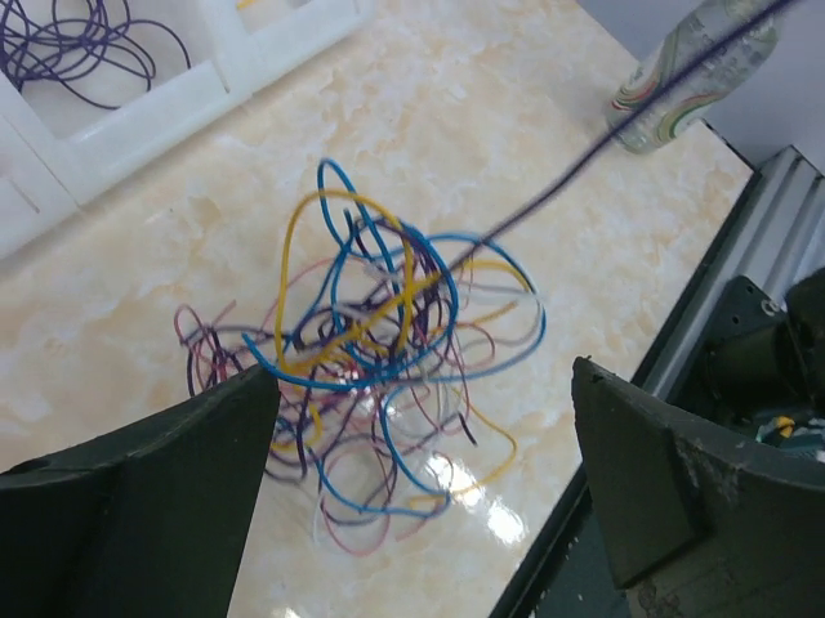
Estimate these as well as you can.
In the pointing direction, the distance still to close between the jaws and the small bottle at 719,74 is twenty-nine centimetres.
In the pointing direction, the distance still to close between the jaws and the white compartmented plastic tray at 241,48 is twenty-two centimetres.
For the fingers to line up with the white compartmented plastic tray at 241,48, the hand should shift eleven centimetres left.
The sideways correction needed to align the end effector with the small bottle at 719,74 is twenty-two centimetres right.
